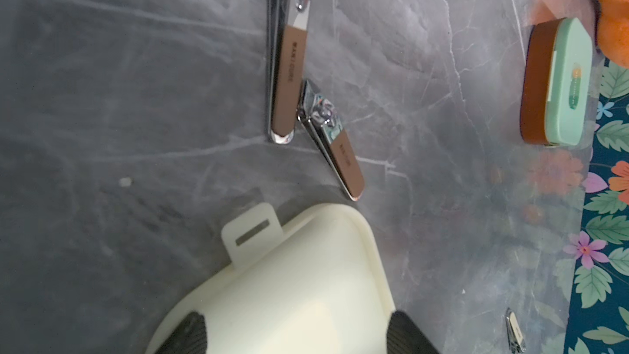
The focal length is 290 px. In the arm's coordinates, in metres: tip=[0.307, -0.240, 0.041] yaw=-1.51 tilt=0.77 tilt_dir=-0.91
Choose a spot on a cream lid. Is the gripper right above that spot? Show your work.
Cream lid: pixel (305, 259)
Spot straight below the gripper: (261, 294)
Offset right in the picture ≈ 0.022 m
Offset up in the picture ≈ 0.008 m
Picture right, in the arm's axes = (cos(yaw), sin(yaw)) = (cos(-1.51), sin(-1.51)) = (0.061, -0.998)
Picture up, in the arm's axes = (-sin(yaw), cos(yaw)) = (0.998, 0.061)
Move = offset right · picture right + offset up · picture up = 0.022 · (0.061, -0.998) + 0.008 · (0.998, 0.061) = (0.009, -0.021) m
New position = tip + move = (0.307, -0.240) + (0.009, -0.021) = (0.316, -0.261) m
Length of the move = √(0.009² + (-0.021)²) = 0.023 m
Lined up (within 0.02 m)? 0.023 ≥ 0.02, so no
